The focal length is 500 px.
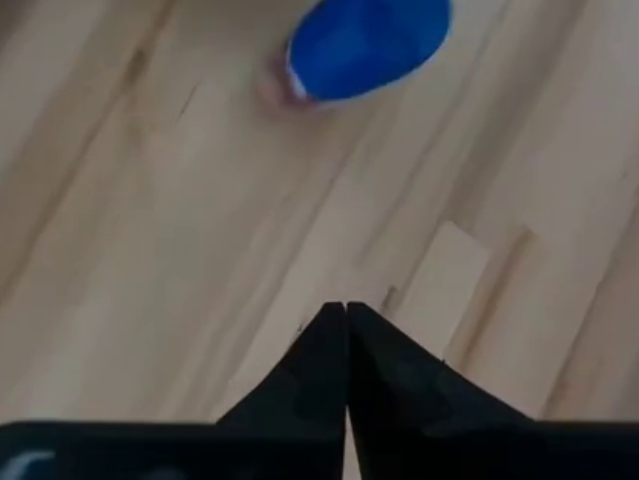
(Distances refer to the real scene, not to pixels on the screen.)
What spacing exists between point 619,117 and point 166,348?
1.091ft

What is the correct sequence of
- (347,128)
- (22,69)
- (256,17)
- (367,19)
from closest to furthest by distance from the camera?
(367,19)
(22,69)
(256,17)
(347,128)

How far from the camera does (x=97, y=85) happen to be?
0.226 meters

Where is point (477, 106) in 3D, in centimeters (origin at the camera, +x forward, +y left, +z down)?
(30.3, -9.5, -8.1)

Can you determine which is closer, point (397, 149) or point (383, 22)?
point (383, 22)

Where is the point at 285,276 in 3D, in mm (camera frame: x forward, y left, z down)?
(266, 18, 20)

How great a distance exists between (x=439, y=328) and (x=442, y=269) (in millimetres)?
37

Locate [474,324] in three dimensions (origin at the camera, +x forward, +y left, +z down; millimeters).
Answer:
(314, -97, 53)

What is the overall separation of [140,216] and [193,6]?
0.106m

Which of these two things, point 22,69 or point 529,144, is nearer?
point 22,69

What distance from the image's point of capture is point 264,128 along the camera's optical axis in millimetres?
256

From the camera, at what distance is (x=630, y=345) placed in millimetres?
367

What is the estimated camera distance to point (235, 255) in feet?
0.837

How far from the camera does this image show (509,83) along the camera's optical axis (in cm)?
31.1

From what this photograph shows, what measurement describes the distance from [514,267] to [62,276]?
26.3 centimetres

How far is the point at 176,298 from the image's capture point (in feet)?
0.806

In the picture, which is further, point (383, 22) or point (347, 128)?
point (347, 128)

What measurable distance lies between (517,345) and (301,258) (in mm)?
163

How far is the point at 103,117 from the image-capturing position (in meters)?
0.228

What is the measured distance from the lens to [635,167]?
0.355 metres

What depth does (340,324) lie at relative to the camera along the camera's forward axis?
9.3cm

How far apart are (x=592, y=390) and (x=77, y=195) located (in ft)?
1.170

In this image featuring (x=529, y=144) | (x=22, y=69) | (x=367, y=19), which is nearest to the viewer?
(x=367, y=19)
